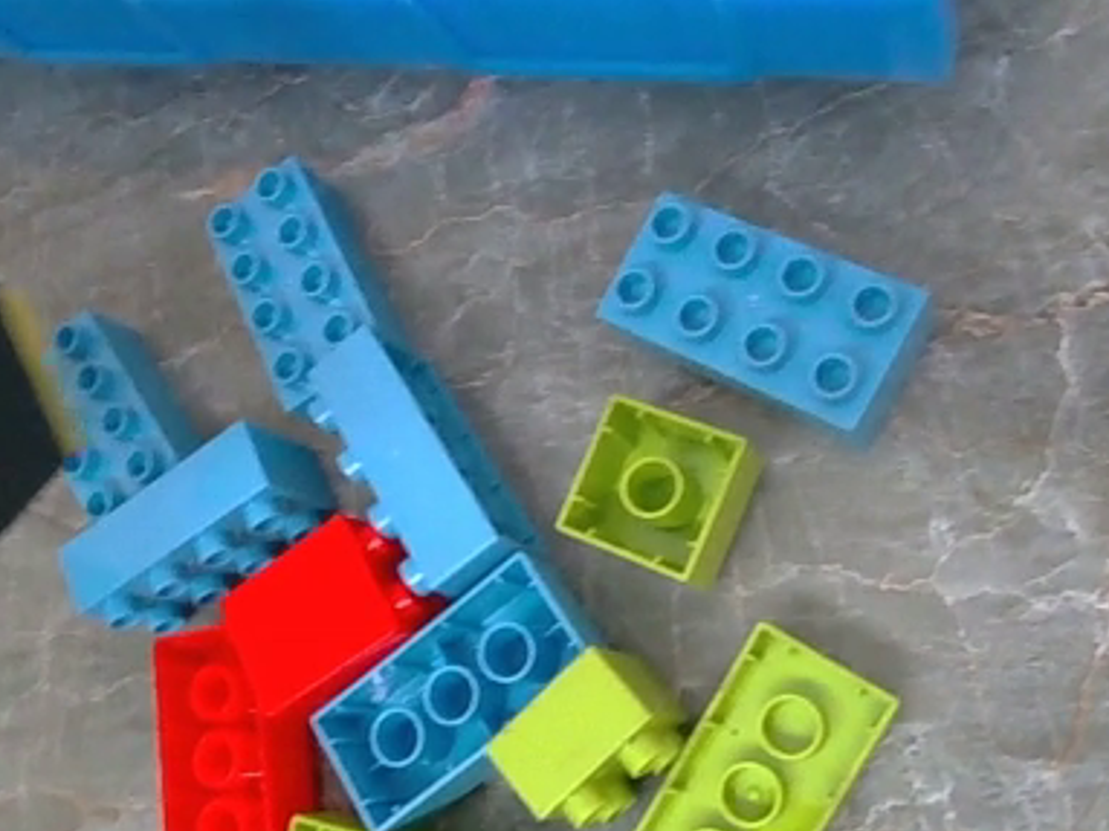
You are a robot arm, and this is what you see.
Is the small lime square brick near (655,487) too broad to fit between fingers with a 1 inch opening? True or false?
true
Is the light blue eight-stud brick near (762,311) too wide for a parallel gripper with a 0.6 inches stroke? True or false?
true
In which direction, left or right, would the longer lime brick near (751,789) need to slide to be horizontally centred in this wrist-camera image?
left
